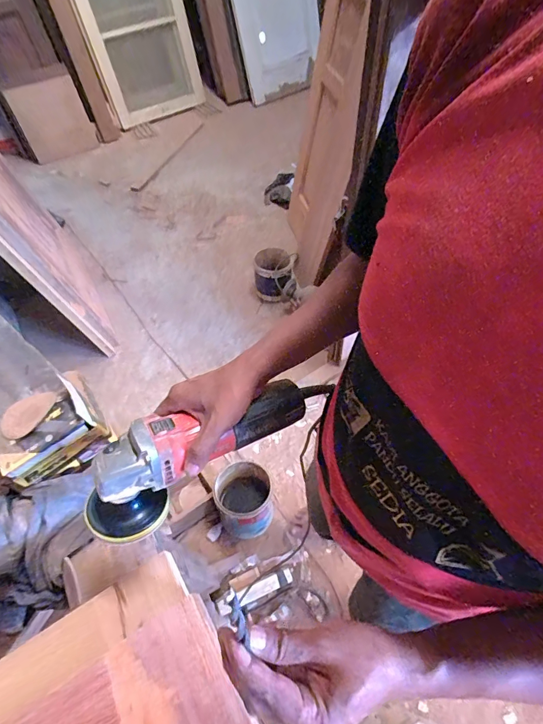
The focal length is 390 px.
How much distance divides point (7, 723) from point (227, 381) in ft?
1.389

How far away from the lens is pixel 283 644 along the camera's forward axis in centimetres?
29.4

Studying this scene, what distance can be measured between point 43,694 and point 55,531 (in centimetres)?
21.6

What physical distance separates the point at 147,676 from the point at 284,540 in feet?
3.242

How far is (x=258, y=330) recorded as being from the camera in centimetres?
197.6

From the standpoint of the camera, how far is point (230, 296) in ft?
6.866

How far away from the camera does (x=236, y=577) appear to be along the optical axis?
126.0 cm

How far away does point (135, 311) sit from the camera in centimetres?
211.6

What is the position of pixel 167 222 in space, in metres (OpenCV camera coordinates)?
(-0.668, -0.898, 2.515)

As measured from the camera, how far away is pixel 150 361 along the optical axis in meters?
1.928

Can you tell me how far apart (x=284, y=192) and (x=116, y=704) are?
2.691 metres

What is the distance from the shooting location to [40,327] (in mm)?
1865

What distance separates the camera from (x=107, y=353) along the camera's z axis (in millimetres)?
1944

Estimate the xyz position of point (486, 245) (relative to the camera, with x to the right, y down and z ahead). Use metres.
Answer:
(0.134, -0.072, 0.244)

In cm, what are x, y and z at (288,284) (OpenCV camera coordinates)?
(8.3, -37.8, 190.6)

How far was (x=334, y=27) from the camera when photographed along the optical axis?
1.684 m

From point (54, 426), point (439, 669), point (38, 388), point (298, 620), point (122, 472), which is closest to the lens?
point (439, 669)

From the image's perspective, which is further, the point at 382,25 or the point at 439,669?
the point at 382,25

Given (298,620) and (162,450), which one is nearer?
(162,450)

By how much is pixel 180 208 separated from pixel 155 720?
2746 mm

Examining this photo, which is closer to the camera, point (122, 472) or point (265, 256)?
point (122, 472)

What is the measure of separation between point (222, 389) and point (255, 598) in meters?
1.078

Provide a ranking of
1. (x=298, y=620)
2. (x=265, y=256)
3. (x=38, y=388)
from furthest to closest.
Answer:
(x=265, y=256) → (x=298, y=620) → (x=38, y=388)
